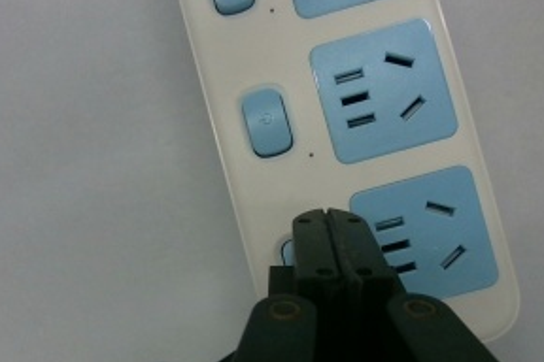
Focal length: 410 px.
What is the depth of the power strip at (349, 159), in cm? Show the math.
Real span: about 6.8 cm
Edge pixels: (232, 190), (473, 128)
Span in the image = sqrt((473 - 232)^2 + (190 - 128)^2) = 249 px
Depth = focal length * real span / span in the image = 410 * 6.8 / 249 = 11.2 cm
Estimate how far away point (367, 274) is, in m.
0.077
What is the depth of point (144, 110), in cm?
14.6
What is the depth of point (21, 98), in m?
0.148
